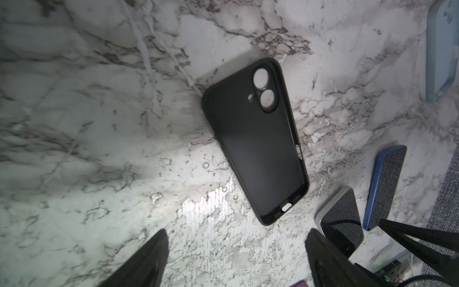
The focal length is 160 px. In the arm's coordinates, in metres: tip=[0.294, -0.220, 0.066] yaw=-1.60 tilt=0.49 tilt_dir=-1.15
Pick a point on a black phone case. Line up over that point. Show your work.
Black phone case: pixel (255, 134)
Where the gripper would land: (205, 190)
Error right in the image: about 0.052 m
Error up in the image: about 0.045 m
Image right, in the arm's axes = (cos(yaw), sin(yaw)) = (cos(-1.60), sin(-1.60)) = (-0.029, -1.000)
Image up, in the arm's axes = (-sin(yaw), cos(yaw)) = (1.000, -0.029)
Move = error right * image right + error up * image up = 0.052 * (-0.029, -1.000) + 0.045 * (1.000, -0.029) = (0.043, -0.053) m
New position = tip + move = (0.294, -0.220) + (0.043, -0.053) = (0.337, -0.273) m
Distance to move = sqrt(0.043^2 + (-0.053)^2) = 0.068 m
Lined up before moving (within 0.02 m)? 0.068 >= 0.02, so no
